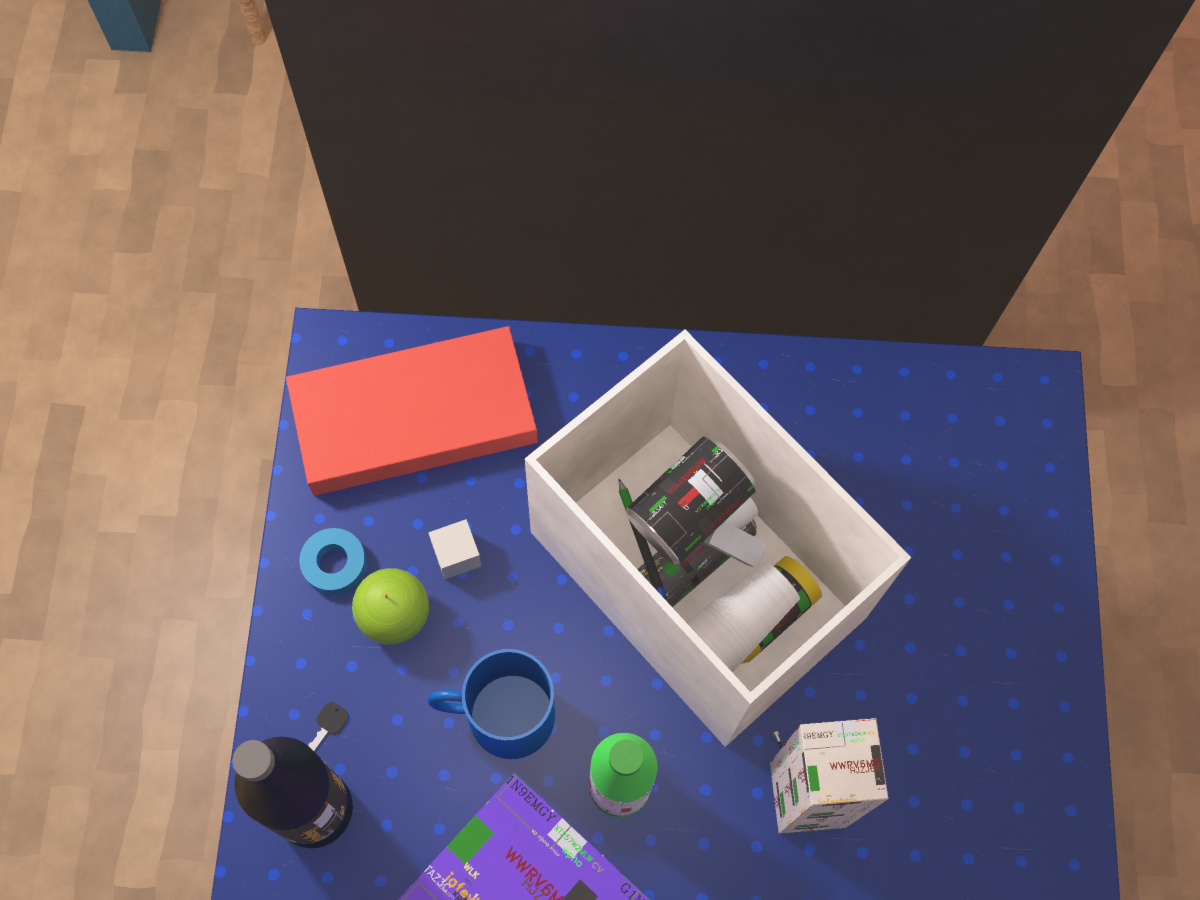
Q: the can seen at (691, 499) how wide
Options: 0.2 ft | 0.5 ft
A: 0.2 ft
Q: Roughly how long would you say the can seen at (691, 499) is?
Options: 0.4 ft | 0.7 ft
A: 0.4 ft
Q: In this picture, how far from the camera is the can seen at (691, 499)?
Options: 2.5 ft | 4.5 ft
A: 4.5 ft
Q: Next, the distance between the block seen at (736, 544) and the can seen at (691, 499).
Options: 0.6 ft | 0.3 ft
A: 0.3 ft
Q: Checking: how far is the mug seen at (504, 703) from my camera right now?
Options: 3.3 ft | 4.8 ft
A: 4.8 ft
